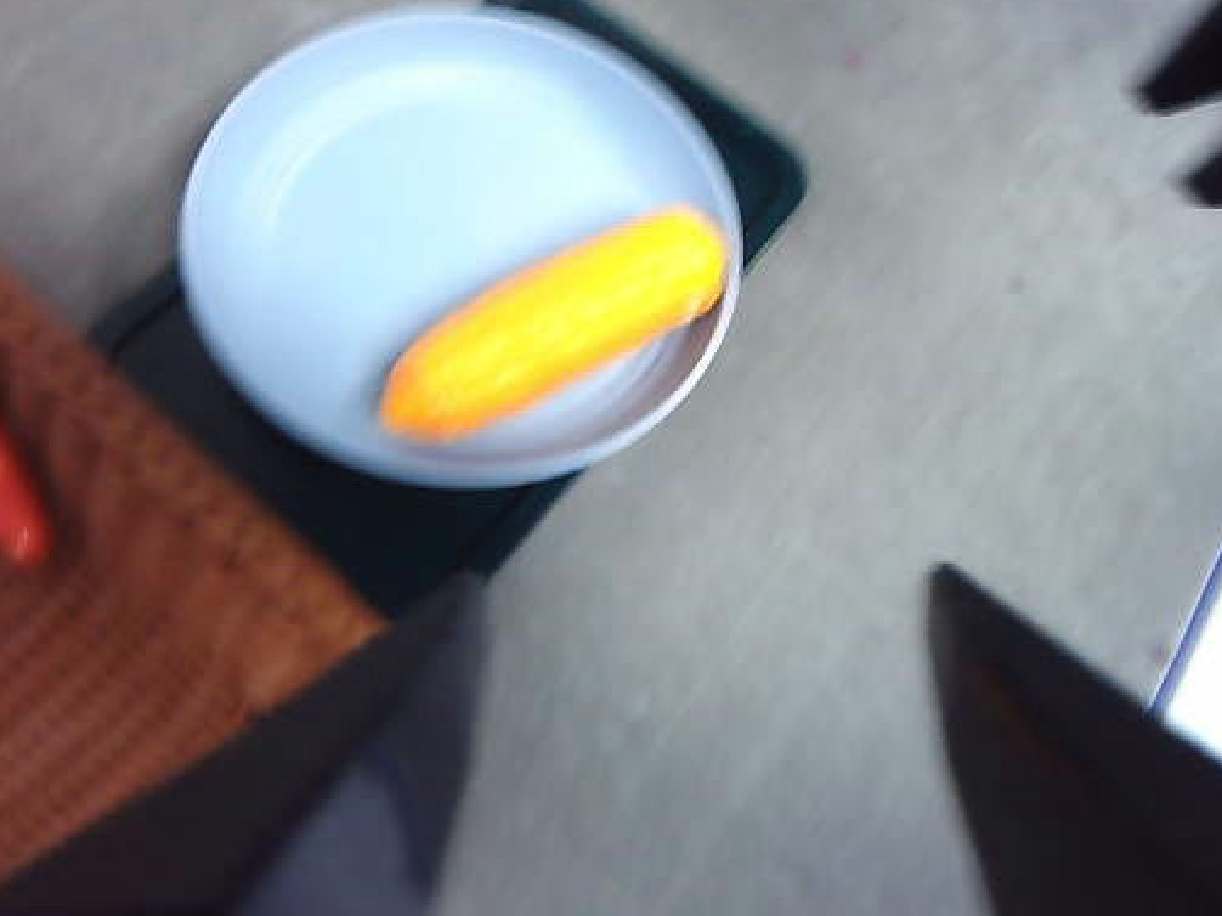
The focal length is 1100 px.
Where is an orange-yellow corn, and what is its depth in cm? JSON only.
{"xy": [557, 321], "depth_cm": 40.0}
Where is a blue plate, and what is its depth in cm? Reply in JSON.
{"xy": [377, 164], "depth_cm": 45.3}
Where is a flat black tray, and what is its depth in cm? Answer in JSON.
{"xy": [751, 164], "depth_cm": 49.1}
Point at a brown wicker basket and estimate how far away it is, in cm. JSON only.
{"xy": [59, 700], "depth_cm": 33.8}
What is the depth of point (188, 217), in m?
0.397
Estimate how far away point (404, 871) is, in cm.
9.8
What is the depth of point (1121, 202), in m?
0.533
